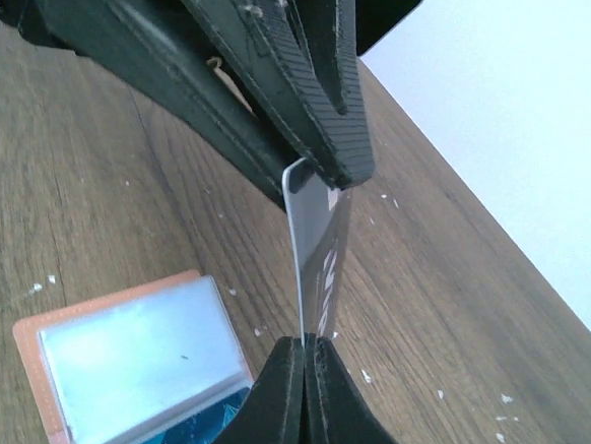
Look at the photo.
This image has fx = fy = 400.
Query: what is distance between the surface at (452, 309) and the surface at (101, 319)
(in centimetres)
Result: 33.1 centimeters
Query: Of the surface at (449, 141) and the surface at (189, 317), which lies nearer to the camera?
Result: the surface at (189, 317)
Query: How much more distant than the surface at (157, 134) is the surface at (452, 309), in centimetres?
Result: 6.4 centimeters
